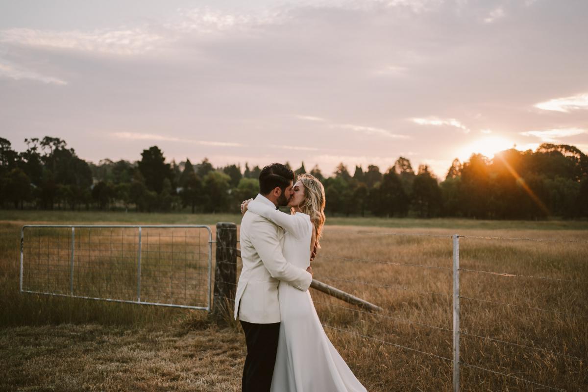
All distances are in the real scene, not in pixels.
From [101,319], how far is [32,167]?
75808 mm

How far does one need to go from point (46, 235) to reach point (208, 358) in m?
23.0

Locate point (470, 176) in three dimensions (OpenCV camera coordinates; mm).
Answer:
(32451, -3656, 76375)

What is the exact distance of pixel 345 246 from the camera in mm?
20781

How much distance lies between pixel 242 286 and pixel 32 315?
6.18 metres

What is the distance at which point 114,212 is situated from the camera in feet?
237

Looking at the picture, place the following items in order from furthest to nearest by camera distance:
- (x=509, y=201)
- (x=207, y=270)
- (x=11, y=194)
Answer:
(x=509, y=201)
(x=11, y=194)
(x=207, y=270)

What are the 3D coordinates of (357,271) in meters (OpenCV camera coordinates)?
(1.92, 2.26, 12.46)

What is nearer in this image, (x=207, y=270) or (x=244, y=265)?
(x=244, y=265)

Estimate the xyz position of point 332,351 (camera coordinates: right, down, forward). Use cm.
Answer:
(36, 142, 378)

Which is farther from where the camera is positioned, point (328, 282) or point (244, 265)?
point (328, 282)

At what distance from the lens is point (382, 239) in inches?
915

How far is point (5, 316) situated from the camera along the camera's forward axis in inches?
296

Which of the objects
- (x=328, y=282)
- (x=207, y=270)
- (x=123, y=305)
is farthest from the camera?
(x=207, y=270)

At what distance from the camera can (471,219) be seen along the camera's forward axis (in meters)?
70.6

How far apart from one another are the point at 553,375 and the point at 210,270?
197 inches

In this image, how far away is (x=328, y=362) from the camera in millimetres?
3586

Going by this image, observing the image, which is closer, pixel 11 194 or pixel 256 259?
pixel 256 259

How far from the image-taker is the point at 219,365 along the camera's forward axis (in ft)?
18.2

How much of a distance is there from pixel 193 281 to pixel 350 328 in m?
6.36

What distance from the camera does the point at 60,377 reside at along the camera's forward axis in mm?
5137

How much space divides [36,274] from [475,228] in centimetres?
4269

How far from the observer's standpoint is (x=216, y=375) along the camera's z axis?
17.3 ft
